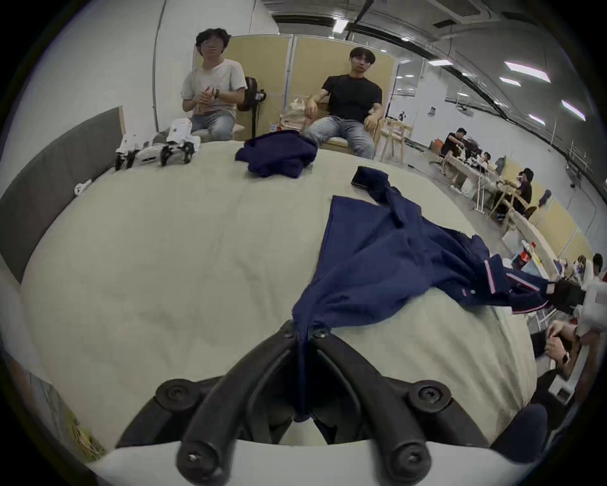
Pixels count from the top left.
(1) How do point (340, 229) and point (422, 135) compare, which is closer to the camera?
Solution: Point (340, 229).
(2) which of point (412, 165) and point (275, 342) does the camera see from farther away
Solution: Point (412, 165).
(3) how far apart point (340, 229) and point (168, 115)
(in inches)
Solution: 73.2 in.
(4) Along the viewing direction, how far away is point (310, 87) (inches)?
Solution: 50.8 in.
(5) depth from camera for point (168, 115)
(in inches)
Solution: 40.6 in.
